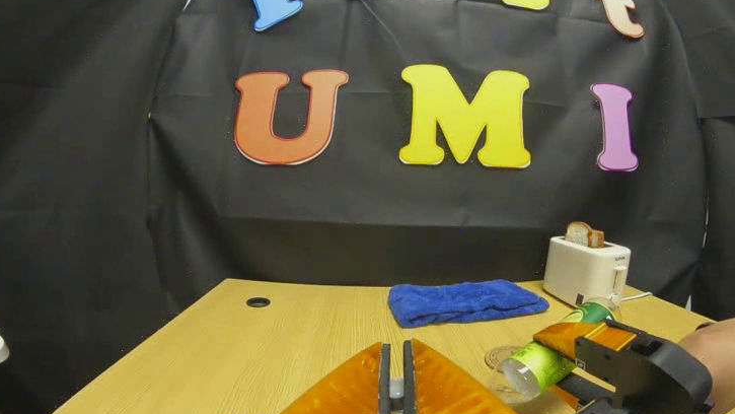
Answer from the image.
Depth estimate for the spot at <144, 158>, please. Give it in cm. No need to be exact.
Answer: 71 cm
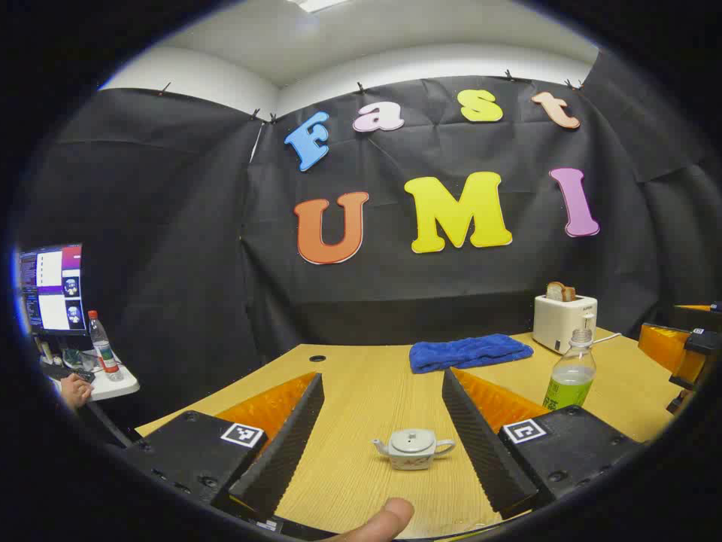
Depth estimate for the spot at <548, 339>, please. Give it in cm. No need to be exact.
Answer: 46 cm
